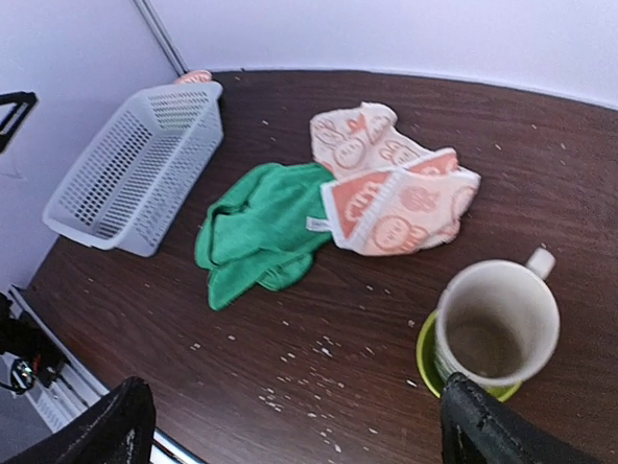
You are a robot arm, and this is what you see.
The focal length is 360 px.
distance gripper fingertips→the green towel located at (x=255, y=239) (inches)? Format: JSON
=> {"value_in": 13.0}
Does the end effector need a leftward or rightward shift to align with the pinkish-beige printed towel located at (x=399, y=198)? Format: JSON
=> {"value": "right"}
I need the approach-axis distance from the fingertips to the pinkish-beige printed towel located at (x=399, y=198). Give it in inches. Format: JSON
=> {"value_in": 13.3}
